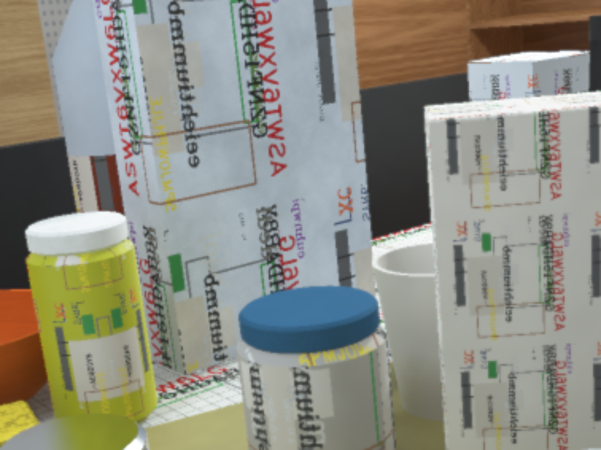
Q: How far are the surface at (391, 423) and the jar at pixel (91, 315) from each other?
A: Around 20.5 cm, point to point.
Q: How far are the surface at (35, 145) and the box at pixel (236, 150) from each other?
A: Around 32.8 cm, point to point.
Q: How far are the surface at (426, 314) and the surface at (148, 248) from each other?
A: Around 24.4 cm, point to point.
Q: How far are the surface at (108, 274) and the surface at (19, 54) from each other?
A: Around 169.9 cm, point to point.
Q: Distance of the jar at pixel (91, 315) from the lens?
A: Maybe 61.8 cm.
